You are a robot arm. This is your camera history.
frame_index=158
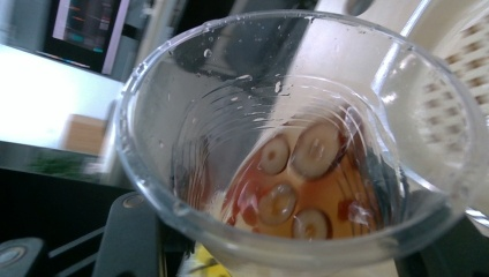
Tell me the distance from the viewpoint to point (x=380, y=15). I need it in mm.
~323 mm
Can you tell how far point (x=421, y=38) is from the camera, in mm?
~164 mm
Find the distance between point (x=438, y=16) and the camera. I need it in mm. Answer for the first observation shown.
~158 mm
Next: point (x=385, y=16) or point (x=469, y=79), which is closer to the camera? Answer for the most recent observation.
point (x=469, y=79)
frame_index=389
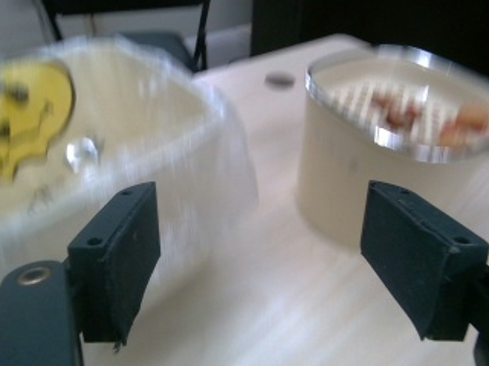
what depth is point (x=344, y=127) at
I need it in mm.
~249 mm
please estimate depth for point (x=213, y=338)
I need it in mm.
~244 mm
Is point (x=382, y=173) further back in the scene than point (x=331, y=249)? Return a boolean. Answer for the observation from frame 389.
false
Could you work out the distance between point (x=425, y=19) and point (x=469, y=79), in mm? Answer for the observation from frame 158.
~46 mm
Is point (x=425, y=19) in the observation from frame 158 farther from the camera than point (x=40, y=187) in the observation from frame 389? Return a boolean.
false
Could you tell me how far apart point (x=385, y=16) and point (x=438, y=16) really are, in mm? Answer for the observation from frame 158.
~185 mm
